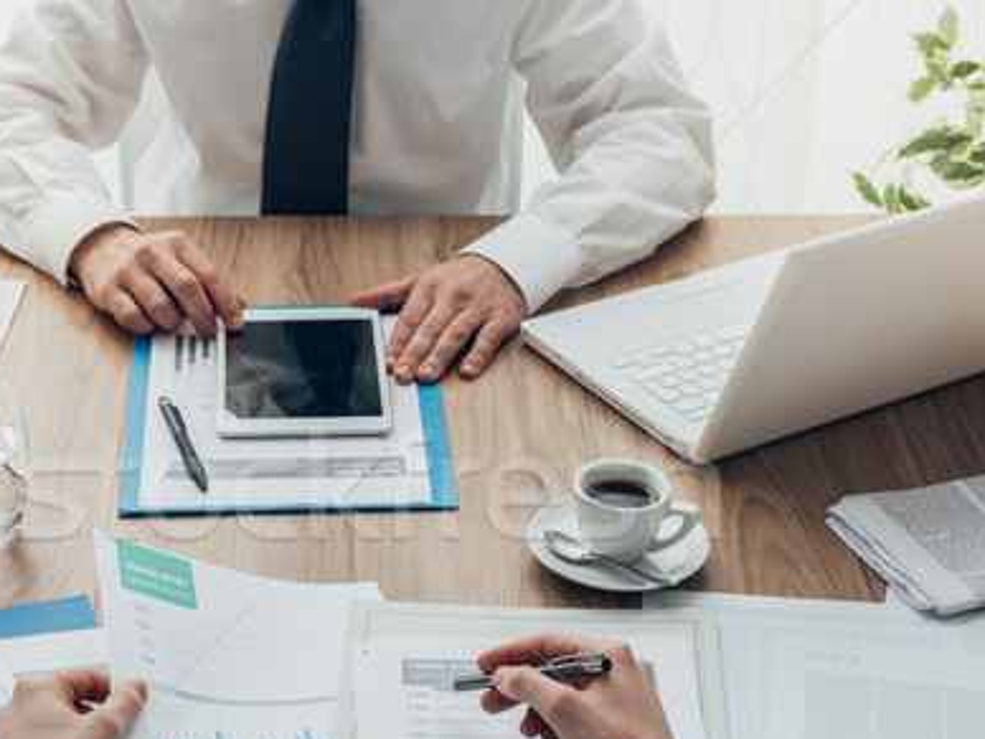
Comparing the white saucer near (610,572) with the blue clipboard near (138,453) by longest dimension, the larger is the blue clipboard.
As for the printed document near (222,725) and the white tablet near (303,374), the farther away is the white tablet.
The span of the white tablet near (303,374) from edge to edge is 0.14 m.
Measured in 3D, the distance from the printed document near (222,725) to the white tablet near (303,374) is 0.42 m.
